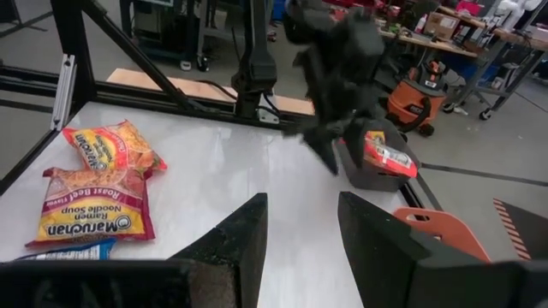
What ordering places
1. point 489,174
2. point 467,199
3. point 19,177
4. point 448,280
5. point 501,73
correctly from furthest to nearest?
point 501,73
point 489,174
point 467,199
point 19,177
point 448,280

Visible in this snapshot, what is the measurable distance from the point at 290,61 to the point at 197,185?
312.7cm

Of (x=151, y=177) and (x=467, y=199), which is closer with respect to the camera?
(x=151, y=177)

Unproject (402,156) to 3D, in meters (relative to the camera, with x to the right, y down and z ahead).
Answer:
(0.249, 0.002, 0.542)

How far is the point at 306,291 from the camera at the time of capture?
0.395 metres

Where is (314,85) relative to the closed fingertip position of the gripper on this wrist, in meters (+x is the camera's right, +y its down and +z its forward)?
(0.051, -0.129, 0.322)

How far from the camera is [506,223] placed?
77.00 inches

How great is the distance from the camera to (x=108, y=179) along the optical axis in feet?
1.286

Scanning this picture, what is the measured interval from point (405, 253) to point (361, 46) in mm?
358

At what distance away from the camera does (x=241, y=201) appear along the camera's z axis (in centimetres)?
49.3

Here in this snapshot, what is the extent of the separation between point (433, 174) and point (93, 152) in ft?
7.842

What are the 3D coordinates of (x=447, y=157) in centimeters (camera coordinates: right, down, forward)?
(155.5, 1.5, 248.6)

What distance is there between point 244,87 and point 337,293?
442 millimetres

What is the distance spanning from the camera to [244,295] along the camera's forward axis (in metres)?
0.066

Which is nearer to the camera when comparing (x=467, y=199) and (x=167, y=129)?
(x=167, y=129)

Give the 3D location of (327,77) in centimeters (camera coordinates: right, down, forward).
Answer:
(7.9, -11.9, 41.7)

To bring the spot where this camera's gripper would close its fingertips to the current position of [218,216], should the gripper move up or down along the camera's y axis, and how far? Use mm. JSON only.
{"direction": "down", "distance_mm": 80}

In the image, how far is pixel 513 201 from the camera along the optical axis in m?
2.192

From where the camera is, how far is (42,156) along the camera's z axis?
46.4 cm

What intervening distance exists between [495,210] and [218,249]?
2610 mm

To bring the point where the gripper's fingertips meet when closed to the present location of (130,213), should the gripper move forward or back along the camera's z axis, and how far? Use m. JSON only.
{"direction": "forward", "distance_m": 0.275}

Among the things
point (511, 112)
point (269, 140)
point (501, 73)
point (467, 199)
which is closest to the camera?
point (269, 140)

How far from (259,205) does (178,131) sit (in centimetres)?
55.4

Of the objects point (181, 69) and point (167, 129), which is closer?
point (167, 129)

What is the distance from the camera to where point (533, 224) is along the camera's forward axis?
6.610 feet

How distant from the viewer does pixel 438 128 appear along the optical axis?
291.2 cm

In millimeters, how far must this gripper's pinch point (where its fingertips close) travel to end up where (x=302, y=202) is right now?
425
